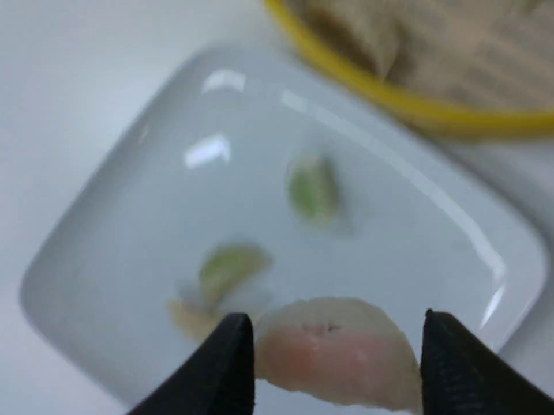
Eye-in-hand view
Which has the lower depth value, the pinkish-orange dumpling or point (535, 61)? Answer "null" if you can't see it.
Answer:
Looks like the pinkish-orange dumpling.
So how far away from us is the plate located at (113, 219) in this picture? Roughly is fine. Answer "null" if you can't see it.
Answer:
Its depth is about 12 inches.
